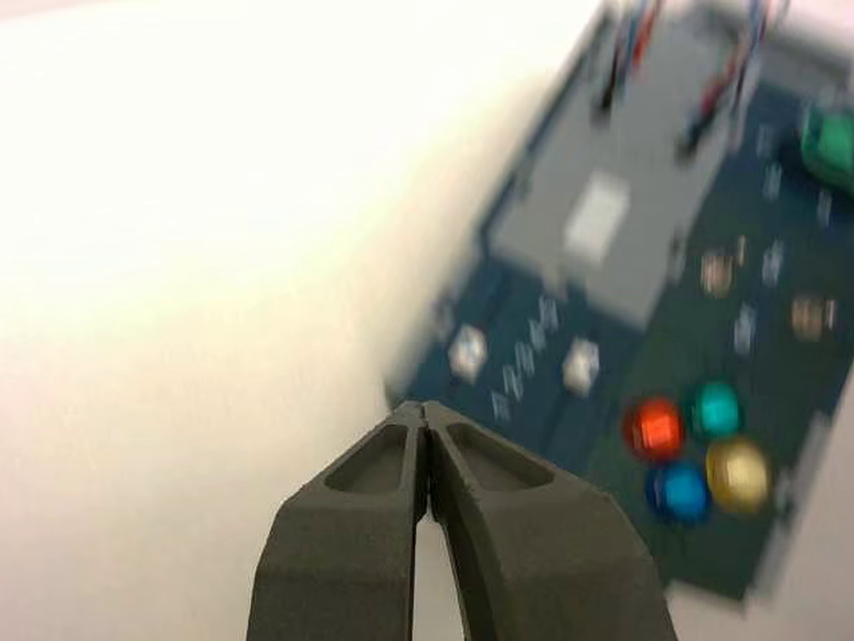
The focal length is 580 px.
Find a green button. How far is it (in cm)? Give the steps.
Location: (717, 401)
Endpoints: (716, 382), (716, 437)
Apparent size = 437 - 382 = 55 px
Actual size ≈ 2.8 cm
Depth = focal length · actual size / apparent size = 580 · 2.8 / 55 = 29.5 cm
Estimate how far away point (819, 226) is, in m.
0.333
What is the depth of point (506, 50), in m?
0.400
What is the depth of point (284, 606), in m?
0.069
